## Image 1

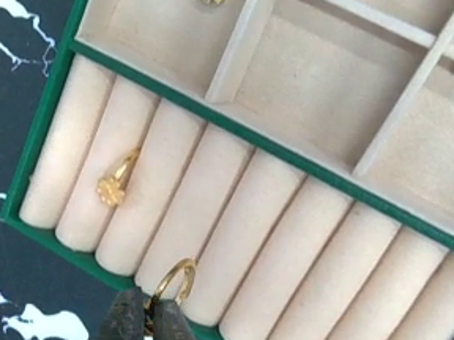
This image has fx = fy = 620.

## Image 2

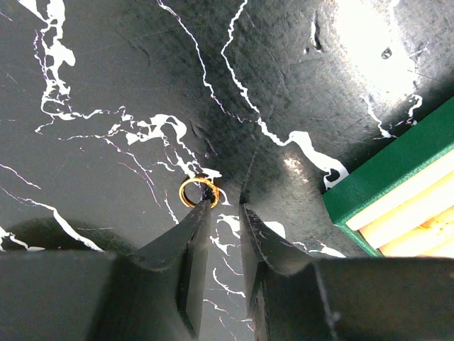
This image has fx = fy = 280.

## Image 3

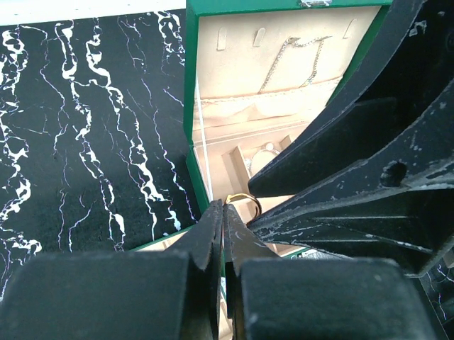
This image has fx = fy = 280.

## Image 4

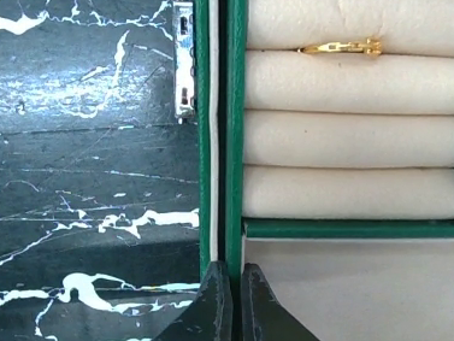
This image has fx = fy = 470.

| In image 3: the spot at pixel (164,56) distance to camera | 458 millimeters |
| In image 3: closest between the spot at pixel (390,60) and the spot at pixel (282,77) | the spot at pixel (390,60) |
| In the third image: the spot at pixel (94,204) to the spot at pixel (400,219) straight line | 352 millimeters |
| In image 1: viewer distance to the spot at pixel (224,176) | 189 millimeters |
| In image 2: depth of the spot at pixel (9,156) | 147 millimeters |
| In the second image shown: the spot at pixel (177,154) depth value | 139 millimeters |
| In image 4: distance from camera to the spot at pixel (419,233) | 128 millimeters |
